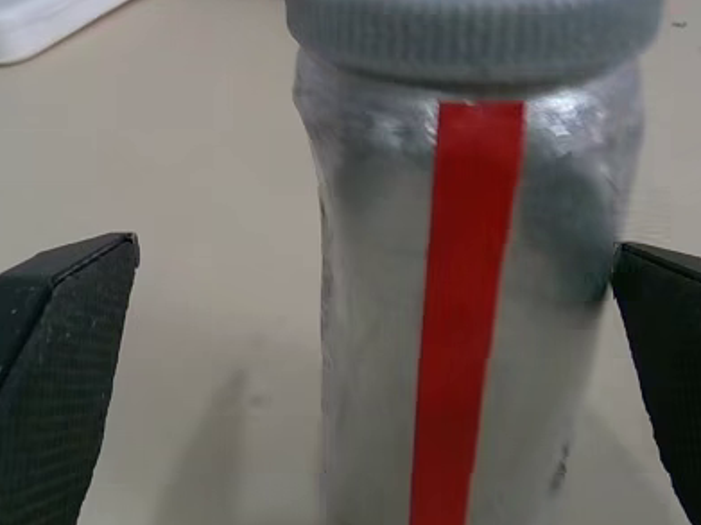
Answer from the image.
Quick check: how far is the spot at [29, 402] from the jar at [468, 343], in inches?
2.0

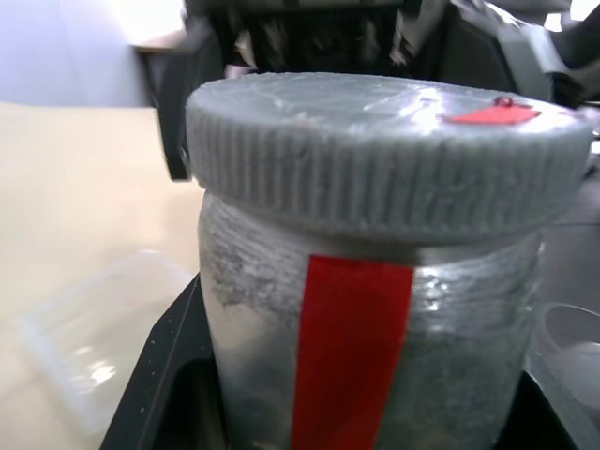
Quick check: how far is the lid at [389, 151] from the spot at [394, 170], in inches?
0.1

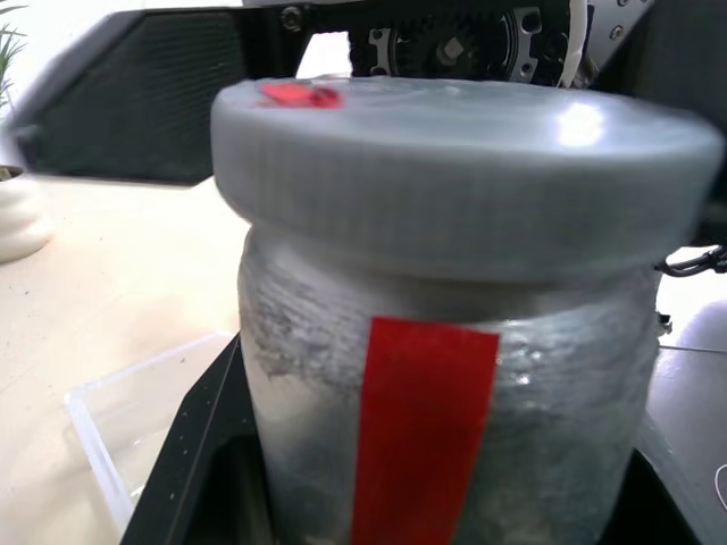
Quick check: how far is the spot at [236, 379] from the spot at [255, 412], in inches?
0.3

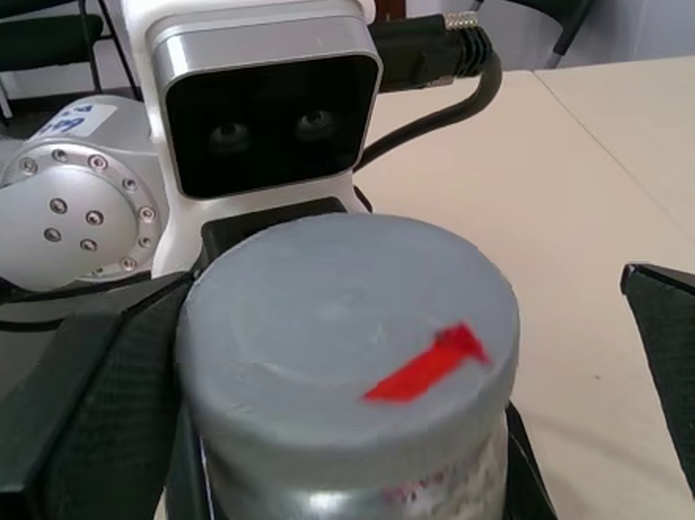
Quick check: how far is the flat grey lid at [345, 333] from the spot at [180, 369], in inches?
0.9

